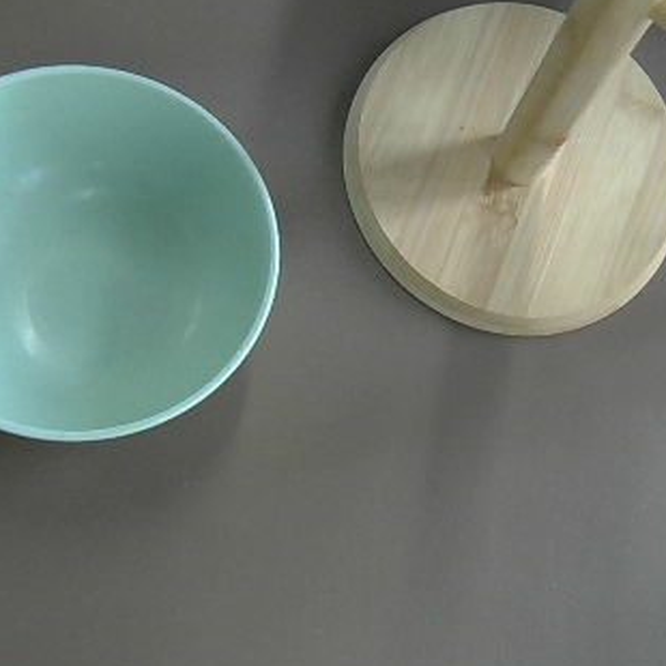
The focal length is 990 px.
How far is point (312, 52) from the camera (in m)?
0.431
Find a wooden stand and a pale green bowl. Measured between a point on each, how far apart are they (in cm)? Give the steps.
Wooden stand: at (516, 181), depth ≈ 41.8 cm
Pale green bowl: at (76, 235), depth ≈ 38.5 cm
Offset in the image plane ≈ 17.6 cm
Depth offset = 41.8 − 38.5 = 3.3 cm
Straight-line distance = √(offset in the image plane² + depth offset²) = √(17.6² + 3.3²) = 17.9 cm
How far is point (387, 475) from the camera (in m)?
0.399
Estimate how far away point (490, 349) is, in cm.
41.8
